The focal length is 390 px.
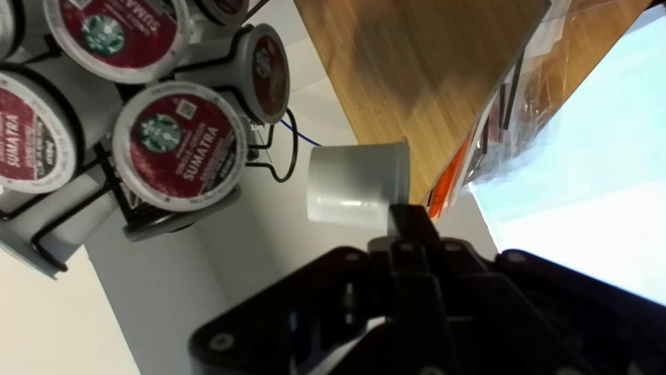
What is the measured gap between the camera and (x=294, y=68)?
91.1 centimetres

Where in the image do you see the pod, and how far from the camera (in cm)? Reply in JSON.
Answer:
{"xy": [351, 184], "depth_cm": 17.8}

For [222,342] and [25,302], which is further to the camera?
[25,302]

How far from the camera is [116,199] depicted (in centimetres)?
19.1

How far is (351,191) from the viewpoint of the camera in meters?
0.178

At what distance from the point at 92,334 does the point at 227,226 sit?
1.491 feet

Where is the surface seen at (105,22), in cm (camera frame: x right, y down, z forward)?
(-8.8, -6.4, 15.0)

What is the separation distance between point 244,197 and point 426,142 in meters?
0.706

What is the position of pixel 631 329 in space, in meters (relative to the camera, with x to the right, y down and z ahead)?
(0.072, 0.034, 0.093)

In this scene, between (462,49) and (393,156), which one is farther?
(462,49)

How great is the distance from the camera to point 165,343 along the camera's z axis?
0.549 meters

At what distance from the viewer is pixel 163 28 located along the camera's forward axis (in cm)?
15.8

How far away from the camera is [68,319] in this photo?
1.539 feet

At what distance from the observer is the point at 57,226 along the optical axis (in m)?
0.173

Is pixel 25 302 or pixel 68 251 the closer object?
pixel 68 251

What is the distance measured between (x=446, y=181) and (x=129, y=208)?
0.754ft

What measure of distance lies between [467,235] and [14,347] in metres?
0.874

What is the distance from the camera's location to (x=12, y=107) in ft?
0.466

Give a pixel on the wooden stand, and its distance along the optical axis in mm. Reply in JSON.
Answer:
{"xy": [396, 119], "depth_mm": 291}
